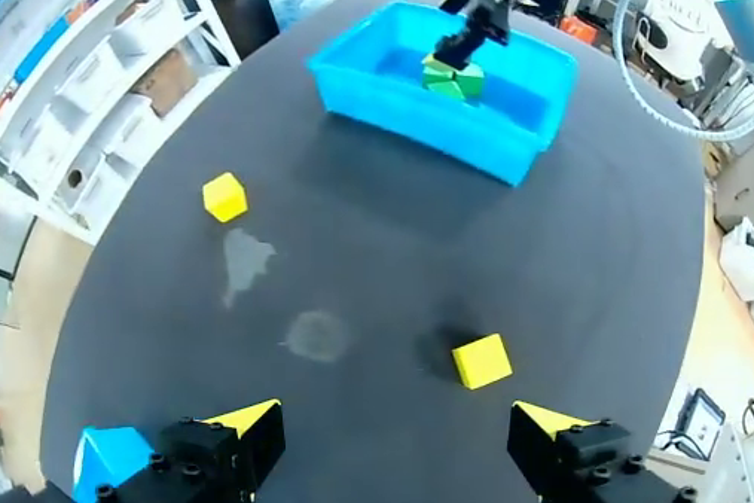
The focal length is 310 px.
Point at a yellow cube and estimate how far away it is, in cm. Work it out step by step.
Pixel: (481, 360)
Edge pixels: (458, 370), (506, 353)
Apparent size = √((506 - 458)² + (370 - 353)²) = 51 px
Actual size ≈ 3.5 cm
Distance = focal length · actual size / apparent size = 310 · 3.5 / 51 = 21.3 cm
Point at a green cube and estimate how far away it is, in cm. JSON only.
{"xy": [472, 78], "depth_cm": 26.3}
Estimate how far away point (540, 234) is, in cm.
25.5
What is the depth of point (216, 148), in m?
0.297
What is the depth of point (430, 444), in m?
0.219
